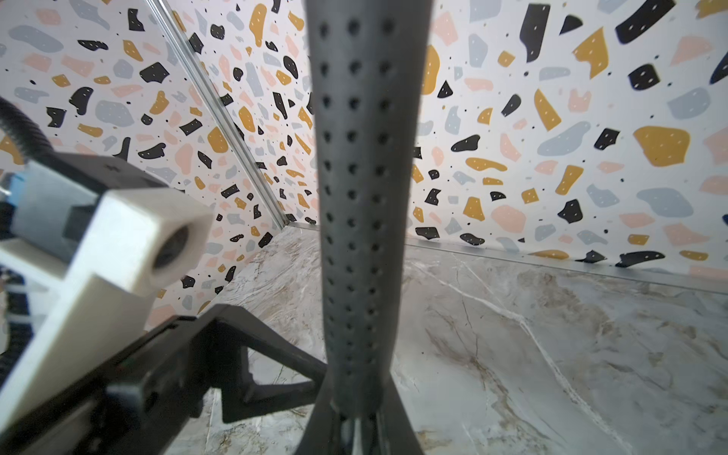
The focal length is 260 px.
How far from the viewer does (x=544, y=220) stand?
453mm

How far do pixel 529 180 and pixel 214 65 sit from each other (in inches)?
29.19

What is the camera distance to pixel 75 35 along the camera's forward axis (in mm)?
507

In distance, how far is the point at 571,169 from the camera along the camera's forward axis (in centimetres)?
38.8

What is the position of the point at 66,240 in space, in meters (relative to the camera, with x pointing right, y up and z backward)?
(-0.092, -0.004, -0.080)

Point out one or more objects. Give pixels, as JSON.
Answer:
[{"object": "handle", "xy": [358, 196]}]

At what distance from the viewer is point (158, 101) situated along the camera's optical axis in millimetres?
618

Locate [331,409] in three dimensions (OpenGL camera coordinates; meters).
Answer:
(-0.007, -0.046, -0.069)

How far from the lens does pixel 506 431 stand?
0.307 m

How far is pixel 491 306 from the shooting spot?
430mm

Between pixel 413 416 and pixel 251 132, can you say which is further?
pixel 251 132

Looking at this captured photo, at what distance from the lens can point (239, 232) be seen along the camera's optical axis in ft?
2.656

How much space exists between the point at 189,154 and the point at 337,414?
2.592 feet

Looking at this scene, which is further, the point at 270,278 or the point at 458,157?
the point at 270,278

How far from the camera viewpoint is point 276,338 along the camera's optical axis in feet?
0.507

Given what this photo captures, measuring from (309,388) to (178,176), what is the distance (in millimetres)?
711

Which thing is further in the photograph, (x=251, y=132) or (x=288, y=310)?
(x=251, y=132)

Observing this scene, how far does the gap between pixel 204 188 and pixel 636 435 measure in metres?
0.908
